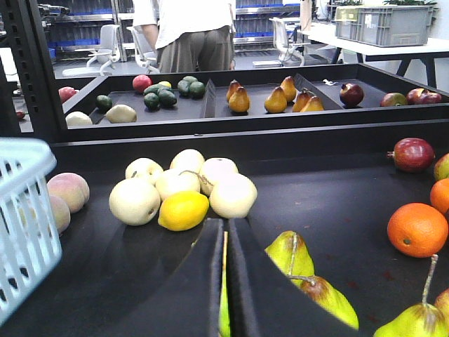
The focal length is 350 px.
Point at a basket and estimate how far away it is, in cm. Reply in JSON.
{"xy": [30, 245], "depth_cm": 45.5}
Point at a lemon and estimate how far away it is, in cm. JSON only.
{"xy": [184, 208], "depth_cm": 57.8}
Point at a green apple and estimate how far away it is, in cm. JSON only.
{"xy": [135, 199], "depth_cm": 58.9}
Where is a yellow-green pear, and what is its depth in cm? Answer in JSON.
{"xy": [289, 252], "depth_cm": 42.7}
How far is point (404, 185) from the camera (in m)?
0.72
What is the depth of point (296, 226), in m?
0.60
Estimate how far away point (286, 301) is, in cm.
7.0
